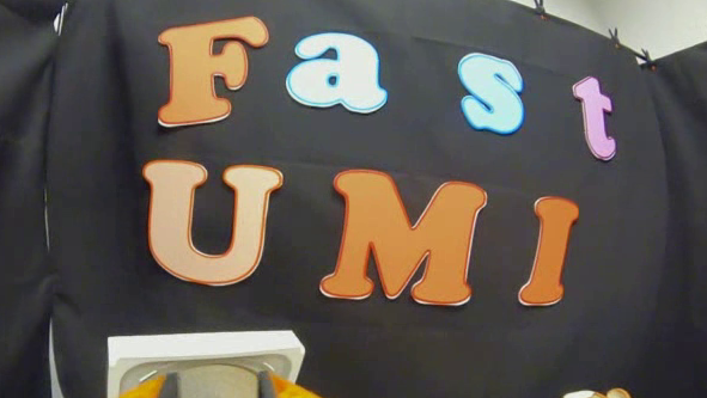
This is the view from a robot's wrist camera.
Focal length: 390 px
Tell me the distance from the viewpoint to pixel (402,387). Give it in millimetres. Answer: The depth is 811 mm.
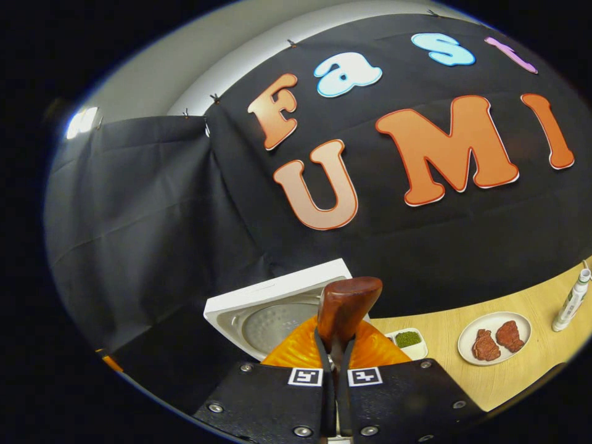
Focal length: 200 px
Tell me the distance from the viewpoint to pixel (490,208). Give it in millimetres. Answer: The depth is 335 mm.
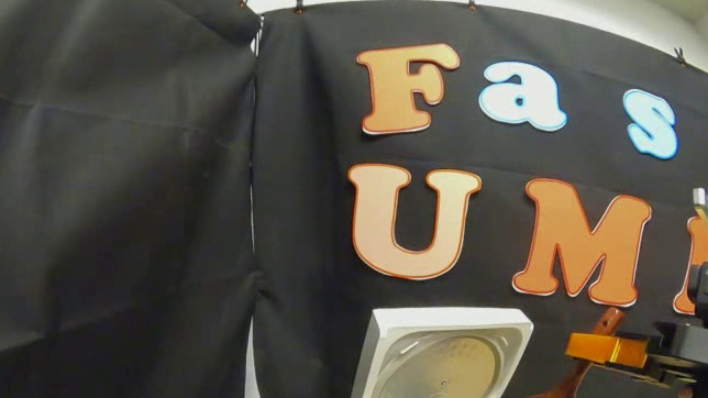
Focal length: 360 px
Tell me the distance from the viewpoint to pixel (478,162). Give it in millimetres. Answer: The depth is 812 mm.
